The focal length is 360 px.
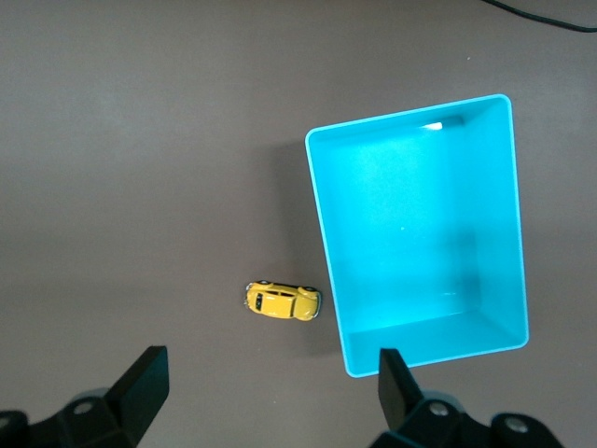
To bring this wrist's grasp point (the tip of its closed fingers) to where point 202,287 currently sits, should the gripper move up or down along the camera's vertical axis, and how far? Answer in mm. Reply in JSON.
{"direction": "down", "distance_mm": 33}

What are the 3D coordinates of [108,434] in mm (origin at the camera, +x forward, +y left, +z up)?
(93, 50, -54)

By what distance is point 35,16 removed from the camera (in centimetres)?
47.6

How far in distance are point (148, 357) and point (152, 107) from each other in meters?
0.445

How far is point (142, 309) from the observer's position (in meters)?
0.549

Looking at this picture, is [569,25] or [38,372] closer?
[569,25]

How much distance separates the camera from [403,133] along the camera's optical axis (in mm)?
504

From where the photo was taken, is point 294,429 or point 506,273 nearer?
point 506,273

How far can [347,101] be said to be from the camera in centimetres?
49.8

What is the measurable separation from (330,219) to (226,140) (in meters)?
0.186

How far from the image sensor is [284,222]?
0.528 meters

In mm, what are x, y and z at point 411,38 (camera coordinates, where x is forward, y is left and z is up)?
(484, -150, 252)

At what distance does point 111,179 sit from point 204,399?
1.218ft

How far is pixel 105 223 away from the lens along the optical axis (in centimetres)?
52.6

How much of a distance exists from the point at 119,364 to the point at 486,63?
70.2cm

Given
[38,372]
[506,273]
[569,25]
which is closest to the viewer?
[506,273]

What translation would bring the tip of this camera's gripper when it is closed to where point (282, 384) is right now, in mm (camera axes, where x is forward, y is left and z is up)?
(410, 19, -193)

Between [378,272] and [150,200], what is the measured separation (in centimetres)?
34.9

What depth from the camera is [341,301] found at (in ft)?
1.792

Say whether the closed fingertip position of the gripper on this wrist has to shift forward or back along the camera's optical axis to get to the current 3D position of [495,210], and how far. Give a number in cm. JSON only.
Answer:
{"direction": "forward", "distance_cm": 27.5}

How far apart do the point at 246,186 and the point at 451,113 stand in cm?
28.2

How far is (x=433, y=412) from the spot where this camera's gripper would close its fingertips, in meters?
0.079

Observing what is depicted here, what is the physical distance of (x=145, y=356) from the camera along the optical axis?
13.7 cm

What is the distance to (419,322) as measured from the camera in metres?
0.546

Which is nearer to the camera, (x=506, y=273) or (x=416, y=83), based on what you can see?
(x=506, y=273)

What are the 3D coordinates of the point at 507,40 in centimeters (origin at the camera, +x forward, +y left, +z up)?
(48.6, -28.2, 25.1)

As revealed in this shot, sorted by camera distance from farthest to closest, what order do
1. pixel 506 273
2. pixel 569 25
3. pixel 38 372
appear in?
1. pixel 38 372
2. pixel 569 25
3. pixel 506 273
